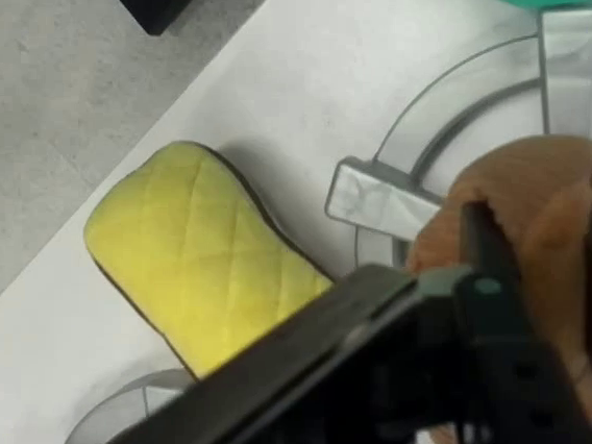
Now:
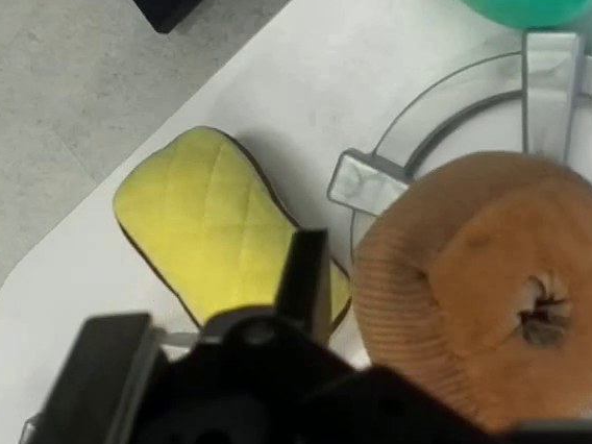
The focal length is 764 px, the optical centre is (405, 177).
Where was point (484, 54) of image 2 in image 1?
[494, 40]
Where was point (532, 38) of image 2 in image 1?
[548, 18]
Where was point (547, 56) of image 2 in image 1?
[567, 38]
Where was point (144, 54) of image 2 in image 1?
[137, 58]
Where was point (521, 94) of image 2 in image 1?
[540, 83]
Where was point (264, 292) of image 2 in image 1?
[257, 328]
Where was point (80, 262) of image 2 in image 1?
[63, 295]
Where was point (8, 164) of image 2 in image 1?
[7, 180]
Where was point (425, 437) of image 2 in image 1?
on the gripper
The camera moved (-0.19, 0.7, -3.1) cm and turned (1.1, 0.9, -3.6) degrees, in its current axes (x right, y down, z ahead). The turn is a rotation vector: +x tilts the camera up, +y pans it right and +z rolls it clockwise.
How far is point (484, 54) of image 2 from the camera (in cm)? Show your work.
Match in image 1: (494, 40)
Lens distortion: small
With the camera's turn undone = (494, 40) rotated by (-1.1, -0.9, 3.6) degrees = (490, 61)
Parallax in y = 61 - 54 = 7 px, too small to triangulate
Depth ≈ 26.1 cm
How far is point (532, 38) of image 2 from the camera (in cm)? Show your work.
Match in image 1: (548, 18)
Lens distortion: small
With the camera's turn undone = (548, 18) rotated by (-1.1, -0.9, 3.6) degrees = (544, 43)
Parallax in x = 544 - 532 = 12 px
Pixels from centre = 544 - 405 = 139 px
Depth = (focal length × move right - pixels from centre × move ahead) / parallax = (764 × (-0.19) - 139 × (-3.1)) / 12 = (-145.16 - (-430.9)) / 12 = 285.74 / 12 = 23.8 cm
